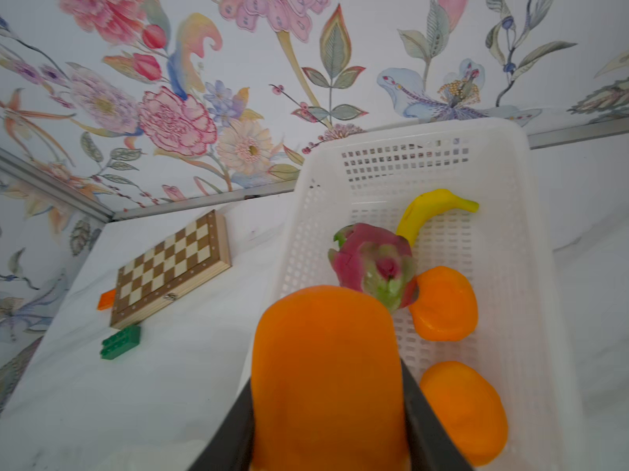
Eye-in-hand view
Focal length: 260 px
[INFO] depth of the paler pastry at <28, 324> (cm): Not in frame.
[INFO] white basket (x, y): <539, 244>
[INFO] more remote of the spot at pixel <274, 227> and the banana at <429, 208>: spot at pixel <274, 227>
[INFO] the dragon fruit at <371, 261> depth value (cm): 24.7
